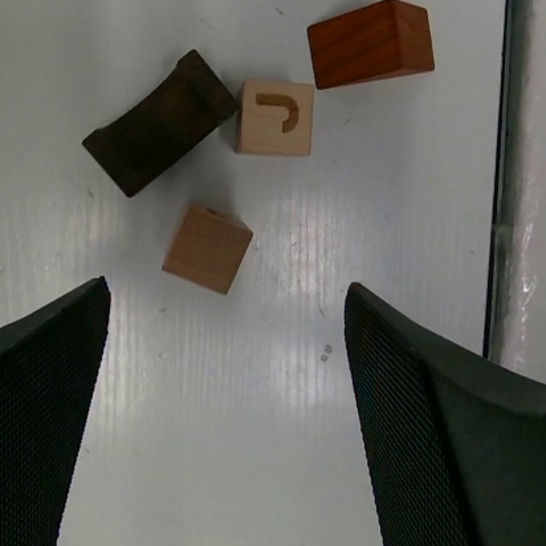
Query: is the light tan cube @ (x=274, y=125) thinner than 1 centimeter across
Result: no
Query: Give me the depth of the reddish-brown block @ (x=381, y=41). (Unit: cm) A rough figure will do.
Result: 22
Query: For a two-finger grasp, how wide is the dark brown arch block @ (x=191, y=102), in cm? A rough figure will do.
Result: 3
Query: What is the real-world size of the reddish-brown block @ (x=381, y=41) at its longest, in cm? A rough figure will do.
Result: 6
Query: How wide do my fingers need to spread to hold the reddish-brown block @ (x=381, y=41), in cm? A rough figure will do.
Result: 3
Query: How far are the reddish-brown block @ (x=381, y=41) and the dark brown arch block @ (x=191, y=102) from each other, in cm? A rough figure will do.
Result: 8
